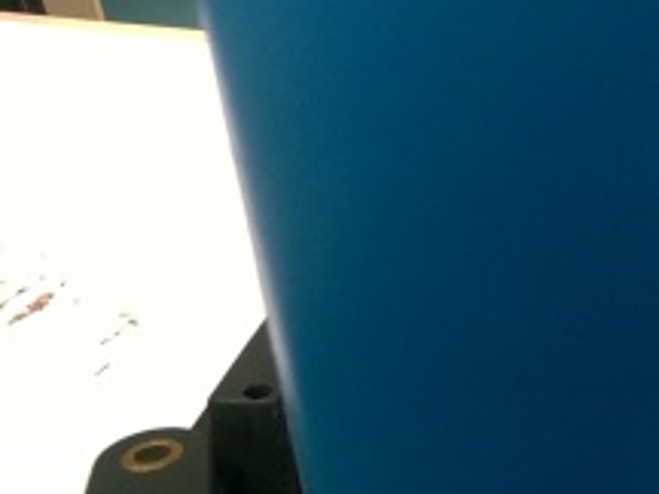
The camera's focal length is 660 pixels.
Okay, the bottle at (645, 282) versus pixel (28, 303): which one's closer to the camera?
The bottle at (645, 282).
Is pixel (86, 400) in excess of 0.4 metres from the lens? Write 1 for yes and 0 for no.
0
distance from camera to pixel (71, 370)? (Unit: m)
0.192 metres.
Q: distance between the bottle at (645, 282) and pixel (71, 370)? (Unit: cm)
17.9 centimetres.
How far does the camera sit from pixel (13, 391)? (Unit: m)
0.187 metres.
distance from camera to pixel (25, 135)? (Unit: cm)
35.2 centimetres.
